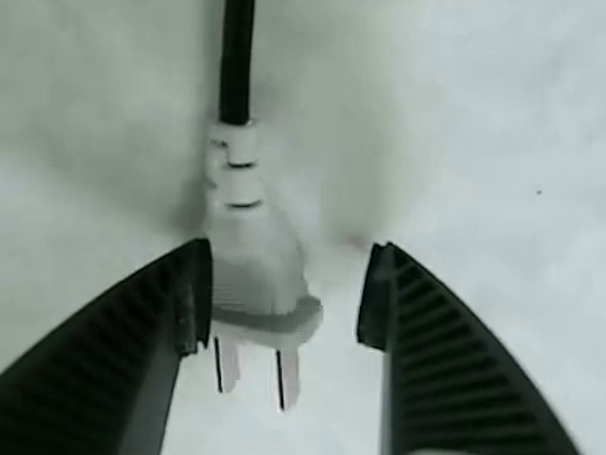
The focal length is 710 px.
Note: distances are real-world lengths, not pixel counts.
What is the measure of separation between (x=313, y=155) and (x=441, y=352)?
0.037 m

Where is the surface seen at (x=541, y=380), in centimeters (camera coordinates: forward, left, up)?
(14.5, -4.6, -2.9)

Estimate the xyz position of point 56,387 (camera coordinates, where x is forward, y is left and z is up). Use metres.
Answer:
(0.092, 0.032, -0.021)

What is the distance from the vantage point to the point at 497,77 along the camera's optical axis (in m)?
0.111

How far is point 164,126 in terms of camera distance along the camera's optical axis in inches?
4.46

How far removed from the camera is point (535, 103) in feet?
0.374

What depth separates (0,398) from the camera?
0.291 ft

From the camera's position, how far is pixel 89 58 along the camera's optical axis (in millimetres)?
107

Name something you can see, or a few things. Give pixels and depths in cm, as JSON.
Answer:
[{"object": "white two-prong plug", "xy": [250, 276], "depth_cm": 12.4}]

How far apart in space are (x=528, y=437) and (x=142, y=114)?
2.81 inches

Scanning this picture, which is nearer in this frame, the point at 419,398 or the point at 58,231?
the point at 419,398

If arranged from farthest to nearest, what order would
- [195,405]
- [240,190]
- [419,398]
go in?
[195,405], [240,190], [419,398]

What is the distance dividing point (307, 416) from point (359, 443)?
0.51 inches

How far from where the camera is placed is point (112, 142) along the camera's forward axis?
11.4 cm

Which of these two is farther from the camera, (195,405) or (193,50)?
(195,405)

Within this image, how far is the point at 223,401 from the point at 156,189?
0.051 meters

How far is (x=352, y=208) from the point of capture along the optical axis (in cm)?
12.3

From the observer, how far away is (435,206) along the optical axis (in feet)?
0.405
